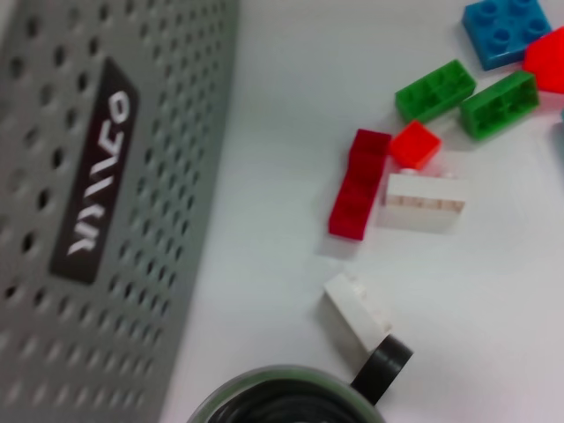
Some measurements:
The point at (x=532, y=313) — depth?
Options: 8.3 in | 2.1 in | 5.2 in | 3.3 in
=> 8.3 in
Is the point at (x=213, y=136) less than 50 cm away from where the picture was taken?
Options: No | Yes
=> Yes
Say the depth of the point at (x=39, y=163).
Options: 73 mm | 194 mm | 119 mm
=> 119 mm
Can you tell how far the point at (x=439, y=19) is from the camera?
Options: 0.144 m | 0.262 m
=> 0.262 m
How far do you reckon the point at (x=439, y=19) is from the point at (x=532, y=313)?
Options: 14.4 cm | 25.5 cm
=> 14.4 cm
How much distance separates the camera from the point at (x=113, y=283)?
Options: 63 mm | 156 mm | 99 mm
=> 156 mm
